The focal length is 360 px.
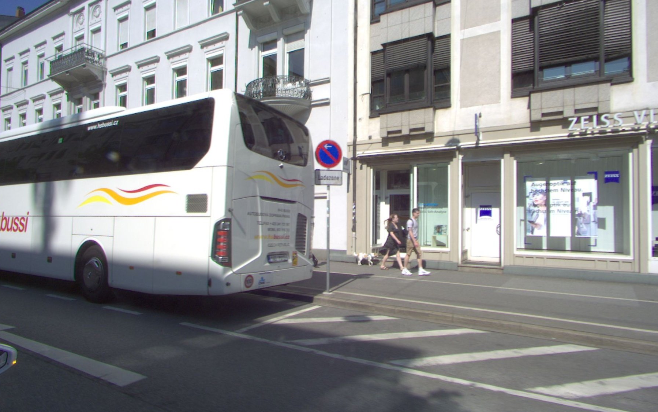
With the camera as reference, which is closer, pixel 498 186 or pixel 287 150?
pixel 287 150

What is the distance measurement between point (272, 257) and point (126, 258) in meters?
2.48

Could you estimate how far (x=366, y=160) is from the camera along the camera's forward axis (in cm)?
1242

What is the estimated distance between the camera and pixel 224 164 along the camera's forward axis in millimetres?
5234

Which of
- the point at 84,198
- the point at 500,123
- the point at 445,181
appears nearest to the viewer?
the point at 84,198

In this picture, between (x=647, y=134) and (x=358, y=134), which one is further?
(x=358, y=134)

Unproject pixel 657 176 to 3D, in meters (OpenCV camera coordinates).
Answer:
(8.89, -0.76, 9.60)

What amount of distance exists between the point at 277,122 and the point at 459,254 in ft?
23.5

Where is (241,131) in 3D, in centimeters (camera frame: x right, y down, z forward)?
(-131, -107, 541)

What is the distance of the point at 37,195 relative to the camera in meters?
7.77

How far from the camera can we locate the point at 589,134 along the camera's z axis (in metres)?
9.21

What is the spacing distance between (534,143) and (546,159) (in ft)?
4.54

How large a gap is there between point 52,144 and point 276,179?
5331 mm

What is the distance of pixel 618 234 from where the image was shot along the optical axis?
9.91 meters

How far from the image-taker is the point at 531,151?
32.8ft

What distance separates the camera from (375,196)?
12.7 m

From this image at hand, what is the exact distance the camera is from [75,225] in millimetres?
6955

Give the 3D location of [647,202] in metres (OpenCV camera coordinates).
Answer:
(7.78, -0.09, 8.63)

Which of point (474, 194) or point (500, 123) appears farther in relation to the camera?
point (474, 194)

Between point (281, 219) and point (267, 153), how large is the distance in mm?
1107

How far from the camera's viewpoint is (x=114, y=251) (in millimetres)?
6292

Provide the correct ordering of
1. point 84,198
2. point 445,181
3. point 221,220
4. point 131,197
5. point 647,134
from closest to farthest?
point 221,220 < point 131,197 < point 84,198 < point 647,134 < point 445,181

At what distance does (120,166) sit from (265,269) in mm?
3106
